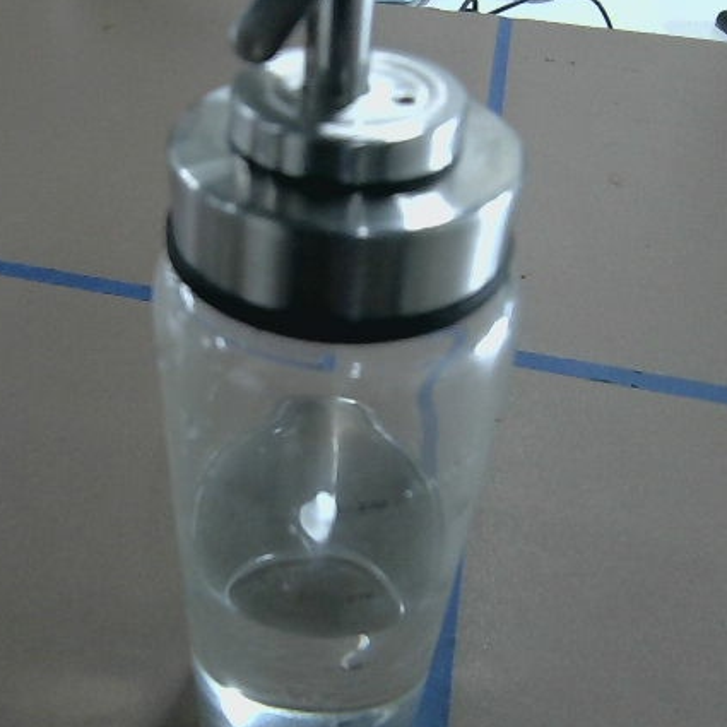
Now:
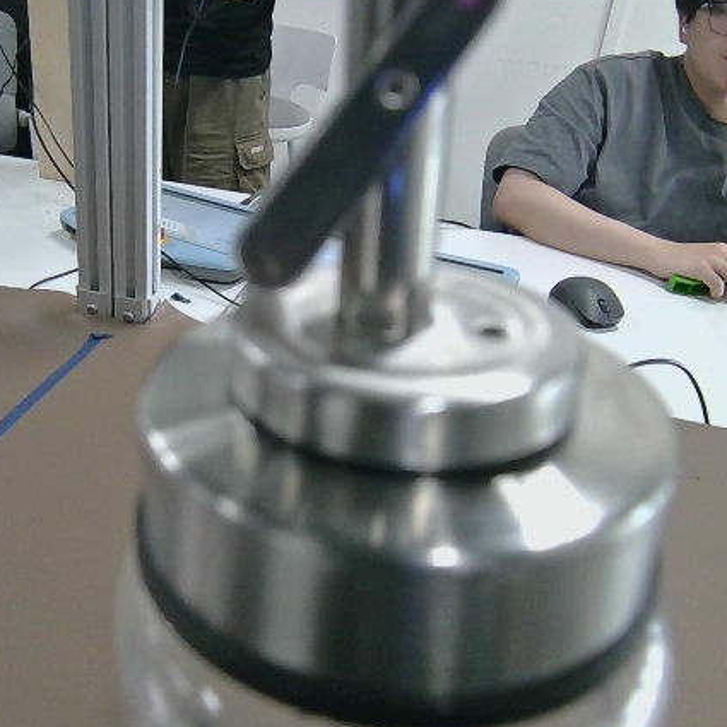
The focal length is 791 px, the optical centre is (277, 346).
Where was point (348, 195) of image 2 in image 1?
moved
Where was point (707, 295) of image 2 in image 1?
out of view
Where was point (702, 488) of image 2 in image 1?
[575, 70]
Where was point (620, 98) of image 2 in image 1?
out of view
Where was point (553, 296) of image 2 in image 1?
out of view
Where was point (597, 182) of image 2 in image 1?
out of view
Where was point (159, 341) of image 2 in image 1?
out of view
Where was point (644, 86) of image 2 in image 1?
out of view
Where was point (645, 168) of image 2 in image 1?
out of view
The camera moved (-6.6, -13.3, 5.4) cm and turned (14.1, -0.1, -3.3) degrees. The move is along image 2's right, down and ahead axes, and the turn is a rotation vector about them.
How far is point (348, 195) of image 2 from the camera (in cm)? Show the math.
In image 1: it moved, so can't triangulate
Depth ≈ 14.3 cm
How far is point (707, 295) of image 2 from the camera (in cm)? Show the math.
In image 1: out of view, so can't triangulate
Depth ≈ 108.1 cm
